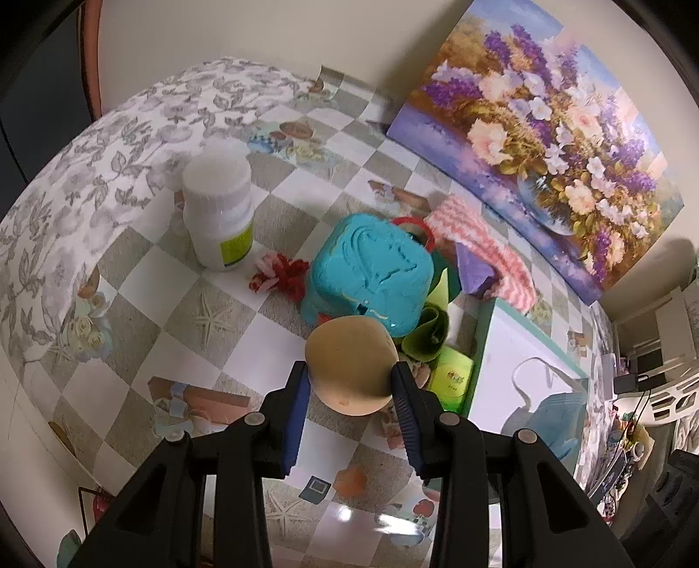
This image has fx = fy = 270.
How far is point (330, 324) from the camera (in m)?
0.124
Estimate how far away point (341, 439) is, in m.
0.210
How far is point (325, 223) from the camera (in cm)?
28.6
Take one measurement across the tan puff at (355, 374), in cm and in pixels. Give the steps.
Actual span ≈ 4.8 cm
Opposite edges: (342, 317), (365, 415)
Apparent span = √((365 − 342)² + (415 − 317)²) = 101 px
